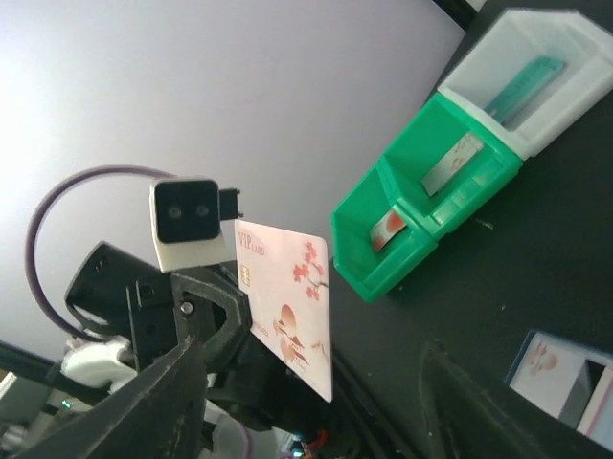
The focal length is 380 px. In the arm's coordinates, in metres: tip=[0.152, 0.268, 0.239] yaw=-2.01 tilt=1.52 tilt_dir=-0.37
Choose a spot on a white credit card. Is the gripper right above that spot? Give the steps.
White credit card: at (282, 265)
Spot straight below the gripper: below the picture
Offset right in the picture ≈ -0.010 m
Offset up in the picture ≈ 0.048 m
Picture right, in the arm's axes = (cos(yaw), sin(yaw)) = (cos(-2.01), sin(-2.01)) = (-0.425, -0.905)
Picture up, in the arm's axes = (-sin(yaw), cos(yaw)) = (0.905, -0.425)
Move = offset right * picture right + offset up * picture up = -0.010 * (-0.425, -0.905) + 0.048 * (0.905, -0.425) = (0.048, -0.011) m
Target = tip + move = (0.152, 0.268) + (0.048, -0.011) = (0.200, 0.257) m
Length of the move = sqrt(0.048^2 + (-0.011)^2) = 0.049 m
Lined up (within 0.02 m)? 0.049 >= 0.02, so no
